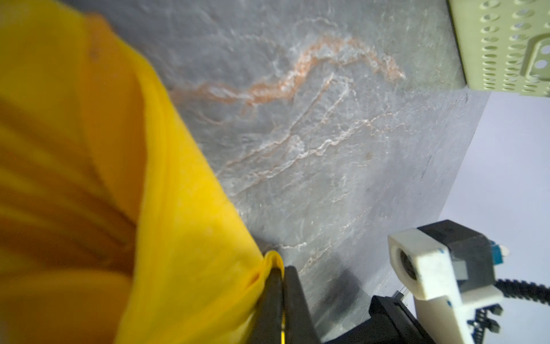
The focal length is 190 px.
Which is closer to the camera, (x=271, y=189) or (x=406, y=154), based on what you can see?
(x=271, y=189)

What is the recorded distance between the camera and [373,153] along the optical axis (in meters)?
0.132

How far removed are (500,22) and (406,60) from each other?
0.079 m

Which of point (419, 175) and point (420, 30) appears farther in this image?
point (419, 175)

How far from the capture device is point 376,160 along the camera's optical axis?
0.457 ft

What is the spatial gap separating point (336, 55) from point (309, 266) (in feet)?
0.361

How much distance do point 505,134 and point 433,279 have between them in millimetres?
582

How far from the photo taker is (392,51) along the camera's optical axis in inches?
4.31

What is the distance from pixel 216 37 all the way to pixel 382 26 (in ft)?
0.294

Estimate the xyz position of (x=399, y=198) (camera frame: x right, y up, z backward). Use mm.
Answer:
(127, -28, -202)

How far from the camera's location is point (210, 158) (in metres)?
0.061

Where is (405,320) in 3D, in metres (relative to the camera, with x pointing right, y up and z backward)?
(0.103, -0.114, -0.155)

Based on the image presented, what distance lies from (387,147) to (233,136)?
0.127m

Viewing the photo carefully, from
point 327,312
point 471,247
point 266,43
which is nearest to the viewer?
point 266,43

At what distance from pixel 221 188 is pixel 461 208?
0.669 m

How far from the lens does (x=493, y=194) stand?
468 millimetres

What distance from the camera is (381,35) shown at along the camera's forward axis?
9.9cm

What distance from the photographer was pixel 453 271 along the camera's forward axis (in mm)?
112

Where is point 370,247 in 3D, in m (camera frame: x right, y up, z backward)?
(0.090, -0.072, -0.189)

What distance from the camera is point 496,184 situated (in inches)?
18.27

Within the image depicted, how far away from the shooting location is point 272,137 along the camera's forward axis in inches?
2.88

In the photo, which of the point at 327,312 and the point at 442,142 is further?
the point at 442,142

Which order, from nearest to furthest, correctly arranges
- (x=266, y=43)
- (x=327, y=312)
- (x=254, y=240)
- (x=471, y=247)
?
(x=266, y=43), (x=254, y=240), (x=471, y=247), (x=327, y=312)
